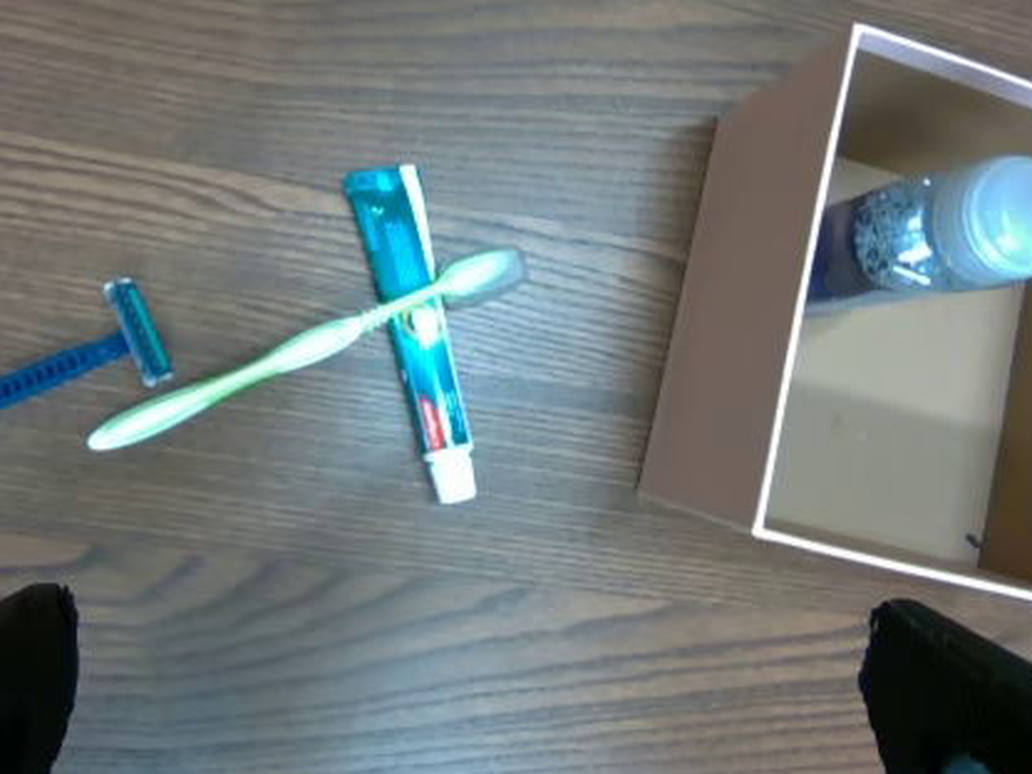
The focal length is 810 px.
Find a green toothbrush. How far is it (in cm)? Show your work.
Pixel: (482, 276)
Opposite edges: (90, 438), (521, 259)
Size in the image = sqrt((521 - 90)**2 + (438 - 259)**2) = 467 px
Physical size ~ 18.9 cm
Depth = focal length * physical size / size in the image = 810 * 18.9 / 467 = 32.8 cm
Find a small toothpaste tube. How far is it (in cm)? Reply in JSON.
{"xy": [383, 189], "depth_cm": 34.8}
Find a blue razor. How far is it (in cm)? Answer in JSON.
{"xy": [13, 388], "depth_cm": 31.6}
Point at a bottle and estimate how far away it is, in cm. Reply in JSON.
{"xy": [966, 229], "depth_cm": 25.9}
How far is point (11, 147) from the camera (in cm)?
32.8
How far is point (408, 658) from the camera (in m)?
0.345
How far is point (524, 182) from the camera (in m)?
0.367
